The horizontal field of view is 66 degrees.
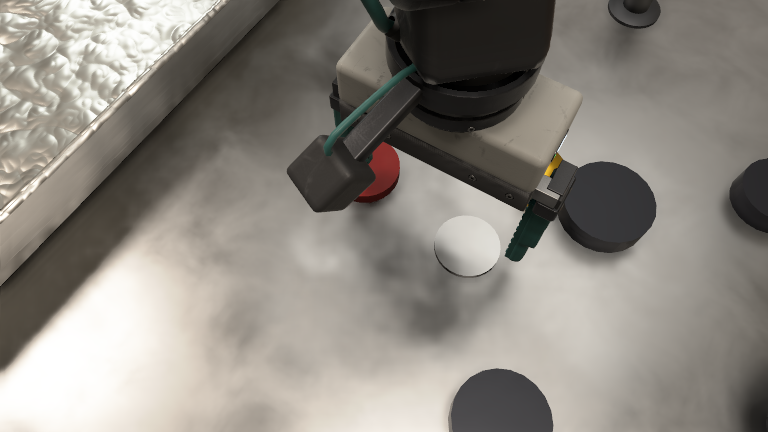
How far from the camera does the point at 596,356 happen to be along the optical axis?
0.385m

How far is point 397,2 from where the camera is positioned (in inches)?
7.67

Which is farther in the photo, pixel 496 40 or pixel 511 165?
pixel 511 165

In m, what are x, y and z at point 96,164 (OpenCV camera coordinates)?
(-0.201, -0.036, 0.416)

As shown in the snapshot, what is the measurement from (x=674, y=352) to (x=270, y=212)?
0.288 metres

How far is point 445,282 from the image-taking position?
16.02 inches

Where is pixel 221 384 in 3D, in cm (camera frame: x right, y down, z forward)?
(-10.3, 10.6, 37.6)

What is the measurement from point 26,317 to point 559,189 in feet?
1.144

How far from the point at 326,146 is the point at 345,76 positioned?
0.075m

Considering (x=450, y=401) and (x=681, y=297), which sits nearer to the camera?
(x=450, y=401)

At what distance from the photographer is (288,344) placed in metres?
0.388

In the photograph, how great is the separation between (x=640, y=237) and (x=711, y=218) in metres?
0.067

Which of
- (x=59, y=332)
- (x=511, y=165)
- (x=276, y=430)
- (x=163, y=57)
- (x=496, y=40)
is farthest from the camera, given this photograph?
(x=163, y=57)

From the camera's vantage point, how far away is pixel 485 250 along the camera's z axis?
1.355 feet

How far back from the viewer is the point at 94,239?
0.421 m

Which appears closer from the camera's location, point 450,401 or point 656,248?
point 450,401

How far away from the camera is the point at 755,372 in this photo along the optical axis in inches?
14.97

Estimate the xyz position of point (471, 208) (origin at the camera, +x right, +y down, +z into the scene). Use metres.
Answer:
(0.063, -0.005, 0.432)

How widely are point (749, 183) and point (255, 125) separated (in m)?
0.364

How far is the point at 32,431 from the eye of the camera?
36.4cm

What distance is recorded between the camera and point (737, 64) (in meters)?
0.492

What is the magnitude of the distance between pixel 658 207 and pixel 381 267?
0.677ft

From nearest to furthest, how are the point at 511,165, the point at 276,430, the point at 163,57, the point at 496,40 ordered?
the point at 496,40
the point at 511,165
the point at 276,430
the point at 163,57
